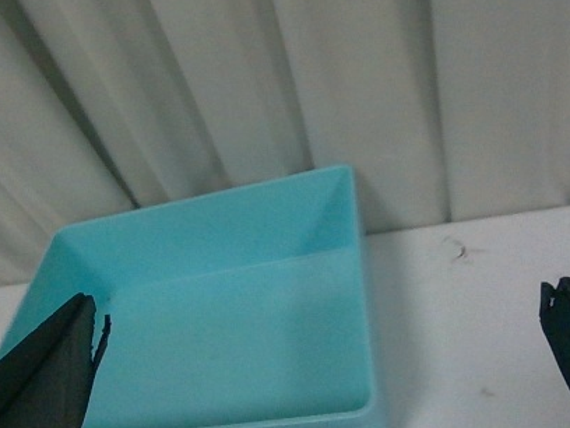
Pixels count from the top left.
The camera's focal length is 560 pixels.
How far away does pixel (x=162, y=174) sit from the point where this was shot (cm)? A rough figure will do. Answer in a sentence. From where the picture was taken, pixel (x=162, y=174) is about 52 centimetres away.
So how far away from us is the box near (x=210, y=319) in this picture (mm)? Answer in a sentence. Looking through the camera, the box near (x=210, y=319) is about 553 millimetres away.
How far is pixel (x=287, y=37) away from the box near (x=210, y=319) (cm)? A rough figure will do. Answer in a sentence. In the real scene, pixel (x=287, y=37) and the box near (x=210, y=319) are separated by 29 centimetres, point to point.
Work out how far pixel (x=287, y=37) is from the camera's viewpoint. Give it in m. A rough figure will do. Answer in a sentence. The distance from the camera to pixel (x=287, y=37) is 0.41 metres.
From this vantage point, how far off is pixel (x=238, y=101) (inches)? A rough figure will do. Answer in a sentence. Pixel (x=238, y=101) is at a depth of 18 inches.
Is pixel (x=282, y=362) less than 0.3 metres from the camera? no
